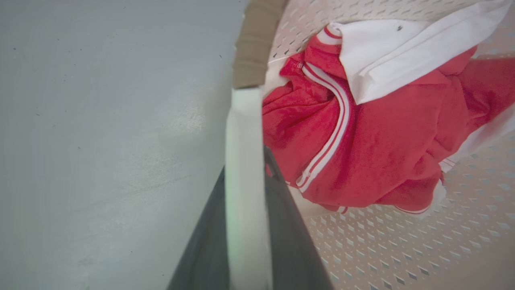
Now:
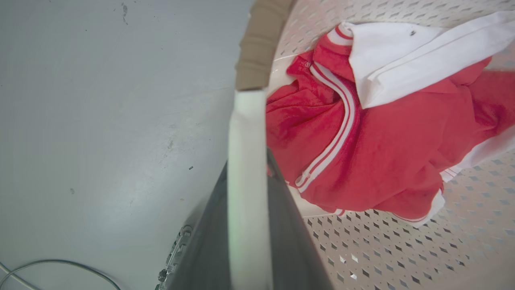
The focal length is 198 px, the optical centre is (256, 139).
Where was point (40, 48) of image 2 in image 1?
out of view
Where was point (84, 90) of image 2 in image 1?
out of view
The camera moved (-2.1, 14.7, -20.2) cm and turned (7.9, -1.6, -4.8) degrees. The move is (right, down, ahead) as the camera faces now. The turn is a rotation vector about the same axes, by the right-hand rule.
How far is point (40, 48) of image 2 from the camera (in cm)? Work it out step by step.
In image 1: out of view, so can't triangulate
Estimated depth ≈ 37.7 cm
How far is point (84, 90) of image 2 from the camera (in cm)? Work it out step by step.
In image 1: out of view, so can't triangulate
Estimated depth ≈ 37.7 cm
